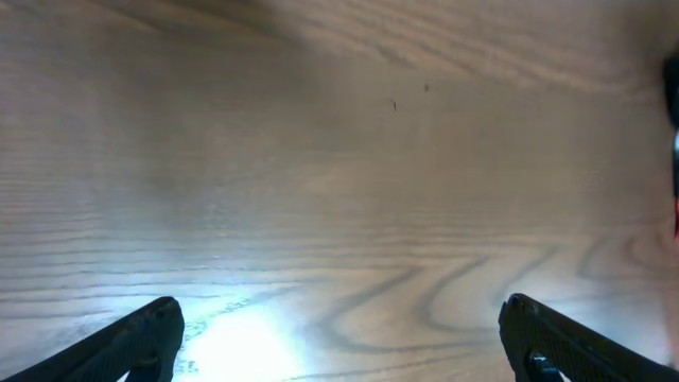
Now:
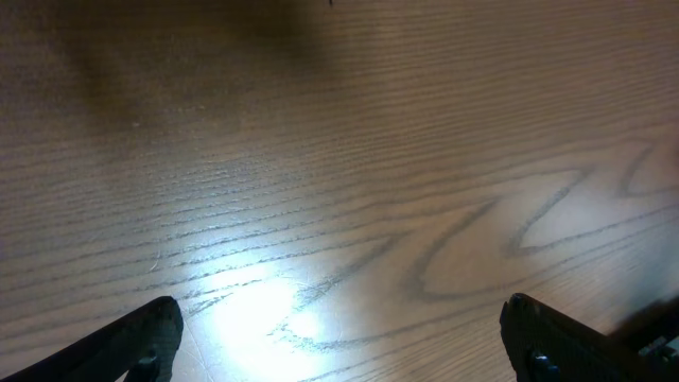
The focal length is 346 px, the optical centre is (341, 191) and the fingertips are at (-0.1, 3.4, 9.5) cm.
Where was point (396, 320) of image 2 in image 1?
[407, 338]
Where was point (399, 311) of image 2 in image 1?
[410, 331]
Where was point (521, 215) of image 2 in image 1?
[504, 274]
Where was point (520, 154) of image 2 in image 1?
[505, 227]
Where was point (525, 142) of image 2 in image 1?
[508, 219]
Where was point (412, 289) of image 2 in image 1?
[422, 314]
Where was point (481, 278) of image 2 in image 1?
[472, 318]
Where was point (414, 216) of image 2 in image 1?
[429, 257]
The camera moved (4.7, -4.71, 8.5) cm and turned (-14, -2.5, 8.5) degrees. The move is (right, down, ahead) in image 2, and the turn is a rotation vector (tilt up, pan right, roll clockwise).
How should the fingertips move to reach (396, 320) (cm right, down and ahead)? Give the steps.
Match in image 1: (407, 338)
Lens distortion: small
With the camera's turn undone = (407, 338) rotated by (14, 2.5, -8.5) degrees = (432, 236)
Parallax in y = 236 - 320 = -84 px
Pixels from centre = 236 - 191 = 45 px
Depth = (focal length × move down - pixels from centre × move ahead) / parallax = (346 × (-4.71) - 45 × 8.5) / (-84) = (-1629.66 - 382.5) / (-84) = -2012.16 / (-84) = 24.0 cm
Right of the camera = (x - centre x) × depth / focal length = (396 - 341) × 24.0 / 346 = 3.8 cm
Down from the camera = (y - centre y) × depth / focal length = (320 - 191) × 24.0 / 346 = 8.9 cm
From the fingertips = (right, down, depth) - fingertips = (3.8, 8.9, 24.0) - (-0.1, 3.4, 9.5) = (3.9, 5.5, 14.5) cm
If I closed now, would that point be between the fingertips? no
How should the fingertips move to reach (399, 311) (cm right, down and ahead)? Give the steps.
Match in image 1: (410, 331)
Lens distortion: small
With the camera's turn undone = (410, 331) rotated by (14, 2.5, -8.5) degrees = (434, 229)
Parallax in y = 229 - 311 = -82 px
Pixels from centre = 229 - 191 = 38 px
Depth = (focal length × move down - pixels from centre × move ahead) / parallax = (346 × (-4.71) - 38 × 8.5) / (-82) = (-1629.66 - 323) / (-82) = -1952.66 / (-82) = 23.8 cm
Right of the camera = (x - centre x) × depth / focal length = (399 - 341) × 23.8 / 346 = 4.0 cm
Down from the camera = (y - centre y) × depth / focal length = (311 - 191) × 23.8 / 346 = 8.3 cm
From the fingertips = (right, down, depth) - fingertips = (4.0, 8.3, 23.8) - (-0.1, 3.4, 9.5) = (4.1, 4.9, 14.3) cm
If I closed now, would that point be between the fingertips? no
